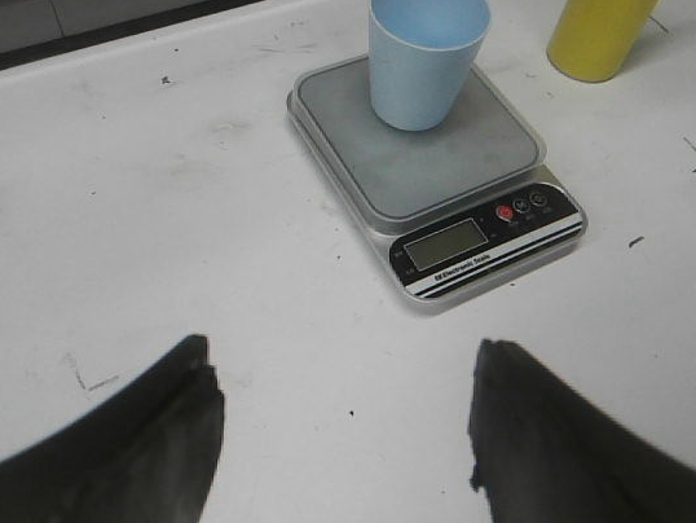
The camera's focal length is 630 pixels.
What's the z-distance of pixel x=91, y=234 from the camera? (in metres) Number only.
0.422
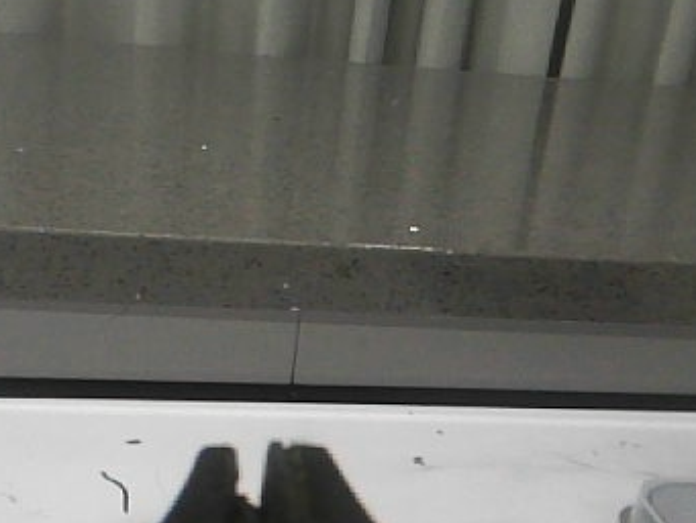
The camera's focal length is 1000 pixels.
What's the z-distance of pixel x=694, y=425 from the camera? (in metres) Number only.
0.599
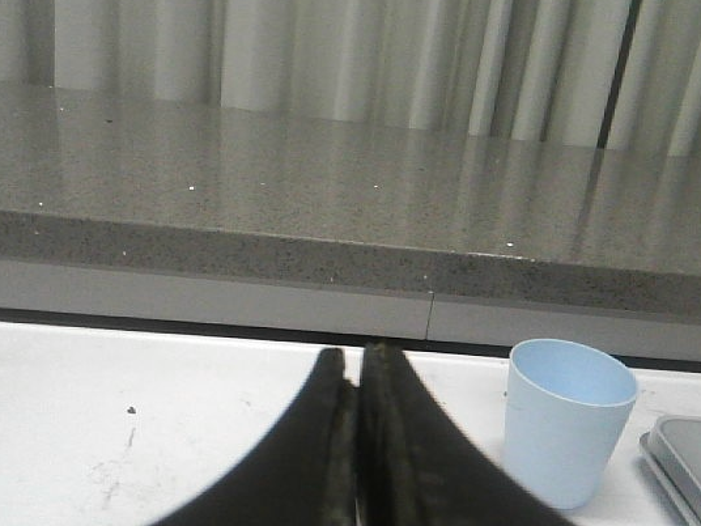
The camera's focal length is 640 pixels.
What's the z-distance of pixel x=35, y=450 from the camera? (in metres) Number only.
0.397
